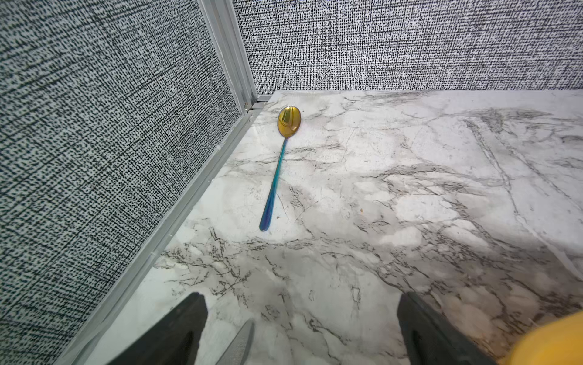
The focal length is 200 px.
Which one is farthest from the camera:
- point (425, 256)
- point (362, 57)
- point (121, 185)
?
point (362, 57)

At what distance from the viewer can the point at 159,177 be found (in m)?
0.330

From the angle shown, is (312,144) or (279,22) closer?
(312,144)

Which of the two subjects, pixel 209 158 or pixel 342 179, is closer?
pixel 342 179

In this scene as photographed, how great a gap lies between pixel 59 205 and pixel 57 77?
128mm

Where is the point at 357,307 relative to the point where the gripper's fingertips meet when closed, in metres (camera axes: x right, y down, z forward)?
(0.048, 0.039, 0.064)

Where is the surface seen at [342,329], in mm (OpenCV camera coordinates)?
(34, 101, 152)

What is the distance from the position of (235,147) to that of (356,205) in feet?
0.661

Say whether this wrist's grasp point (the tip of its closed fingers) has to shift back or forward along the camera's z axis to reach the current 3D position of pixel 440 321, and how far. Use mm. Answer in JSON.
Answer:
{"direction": "back", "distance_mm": 23}

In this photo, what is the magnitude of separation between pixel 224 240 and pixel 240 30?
38.7 cm

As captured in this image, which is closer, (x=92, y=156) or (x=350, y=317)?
(x=350, y=317)

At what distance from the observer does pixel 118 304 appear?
188mm

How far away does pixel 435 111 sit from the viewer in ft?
0.970

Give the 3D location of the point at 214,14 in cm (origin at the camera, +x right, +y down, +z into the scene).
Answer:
(-14.8, -28.8, 36.6)

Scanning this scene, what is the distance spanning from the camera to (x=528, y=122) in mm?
257

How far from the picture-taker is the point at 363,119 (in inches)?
12.19

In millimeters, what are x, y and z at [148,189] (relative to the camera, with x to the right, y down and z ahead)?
(-230, 5, 315)

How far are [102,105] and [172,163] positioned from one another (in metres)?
0.114

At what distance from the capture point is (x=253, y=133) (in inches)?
13.11

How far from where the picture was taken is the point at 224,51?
40.4 cm

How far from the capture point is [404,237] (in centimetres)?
18.9

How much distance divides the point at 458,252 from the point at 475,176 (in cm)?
9.3

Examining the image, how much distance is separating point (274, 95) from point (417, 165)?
0.286m

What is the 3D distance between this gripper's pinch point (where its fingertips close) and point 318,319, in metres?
0.080

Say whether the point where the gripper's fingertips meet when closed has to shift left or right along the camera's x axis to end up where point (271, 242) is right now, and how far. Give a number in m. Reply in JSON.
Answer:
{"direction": "left", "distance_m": 0.025}

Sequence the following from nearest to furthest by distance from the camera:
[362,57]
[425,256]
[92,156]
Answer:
[425,256], [92,156], [362,57]

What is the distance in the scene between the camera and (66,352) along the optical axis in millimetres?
170
